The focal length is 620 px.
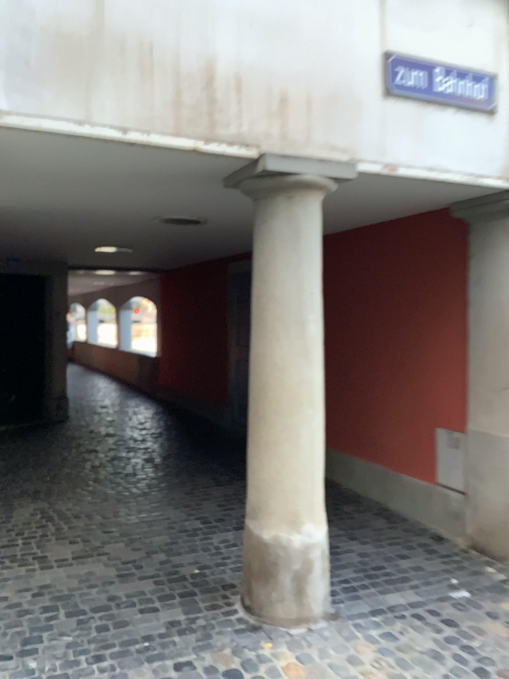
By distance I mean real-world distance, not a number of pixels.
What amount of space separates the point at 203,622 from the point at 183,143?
2214 millimetres

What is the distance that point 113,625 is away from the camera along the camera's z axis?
9.65ft

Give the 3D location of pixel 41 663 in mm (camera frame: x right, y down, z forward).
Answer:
(-895, 1362, 2647)

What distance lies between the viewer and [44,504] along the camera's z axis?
15.2 feet

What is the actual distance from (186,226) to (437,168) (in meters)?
2.14

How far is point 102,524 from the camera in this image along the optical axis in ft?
13.9

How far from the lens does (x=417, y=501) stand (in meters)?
4.49

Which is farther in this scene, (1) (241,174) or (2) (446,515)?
(2) (446,515)

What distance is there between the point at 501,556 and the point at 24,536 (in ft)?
9.72

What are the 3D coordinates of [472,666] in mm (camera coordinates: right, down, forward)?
(939, 1407, 2711)

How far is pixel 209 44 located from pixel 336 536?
10.1 ft

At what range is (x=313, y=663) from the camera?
8.80 feet

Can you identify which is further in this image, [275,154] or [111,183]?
[111,183]

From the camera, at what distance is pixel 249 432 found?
10.0 feet

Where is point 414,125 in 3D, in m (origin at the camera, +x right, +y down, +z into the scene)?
(0.82, -1.10, 3.18)

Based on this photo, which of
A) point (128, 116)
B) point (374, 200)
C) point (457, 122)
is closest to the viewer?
point (128, 116)

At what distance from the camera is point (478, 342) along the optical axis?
3.96 metres

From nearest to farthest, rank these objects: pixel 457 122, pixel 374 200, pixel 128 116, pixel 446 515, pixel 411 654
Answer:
pixel 128 116
pixel 411 654
pixel 457 122
pixel 374 200
pixel 446 515

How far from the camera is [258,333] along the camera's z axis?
3021 millimetres

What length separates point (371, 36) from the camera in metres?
3.06

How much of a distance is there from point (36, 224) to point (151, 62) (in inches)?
91.2

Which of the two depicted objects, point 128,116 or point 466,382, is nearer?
point 128,116

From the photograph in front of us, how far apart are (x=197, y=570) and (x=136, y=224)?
8.22ft
